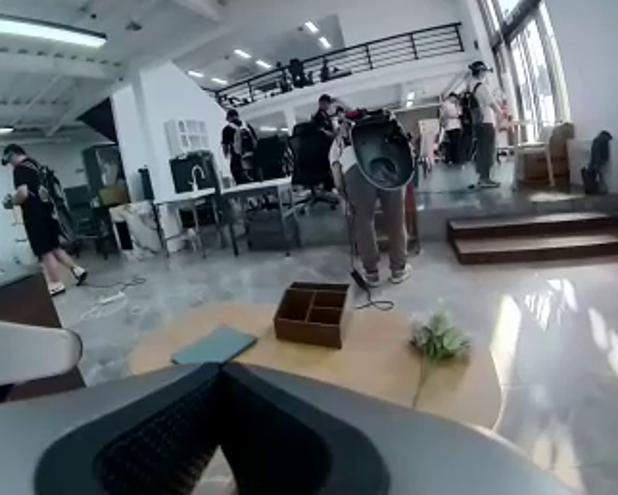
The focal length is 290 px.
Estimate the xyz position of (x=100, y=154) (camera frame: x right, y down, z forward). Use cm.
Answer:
(-343.5, -156.6, 389.4)

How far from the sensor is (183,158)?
3.552 m

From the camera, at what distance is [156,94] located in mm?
3587

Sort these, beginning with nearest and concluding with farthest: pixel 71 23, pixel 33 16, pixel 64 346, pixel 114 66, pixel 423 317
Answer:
pixel 64 346 → pixel 423 317 → pixel 33 16 → pixel 71 23 → pixel 114 66

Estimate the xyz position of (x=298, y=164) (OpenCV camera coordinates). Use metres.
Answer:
(-0.110, -1.066, 3.676)

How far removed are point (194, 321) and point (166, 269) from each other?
92.95 inches

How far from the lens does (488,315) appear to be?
5.149 feet

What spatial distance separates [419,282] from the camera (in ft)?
6.820

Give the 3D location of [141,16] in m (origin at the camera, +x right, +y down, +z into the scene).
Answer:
(-1.636, -2.480, 2.176)

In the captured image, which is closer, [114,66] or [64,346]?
[64,346]

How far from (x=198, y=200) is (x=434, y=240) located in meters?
2.661

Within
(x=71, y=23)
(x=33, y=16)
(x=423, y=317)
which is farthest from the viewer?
(x=71, y=23)

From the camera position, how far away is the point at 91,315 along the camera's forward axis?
6.458 feet

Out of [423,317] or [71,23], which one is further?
[71,23]

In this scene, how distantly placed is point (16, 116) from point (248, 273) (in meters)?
4.475

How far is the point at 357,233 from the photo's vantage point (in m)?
2.034

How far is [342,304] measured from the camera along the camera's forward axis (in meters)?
0.848

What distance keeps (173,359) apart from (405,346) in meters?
0.626

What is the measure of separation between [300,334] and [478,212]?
2.555m

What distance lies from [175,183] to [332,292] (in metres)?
3.540

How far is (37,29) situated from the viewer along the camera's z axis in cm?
127.3

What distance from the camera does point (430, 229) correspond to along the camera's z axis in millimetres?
2881

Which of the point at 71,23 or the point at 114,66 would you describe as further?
the point at 114,66
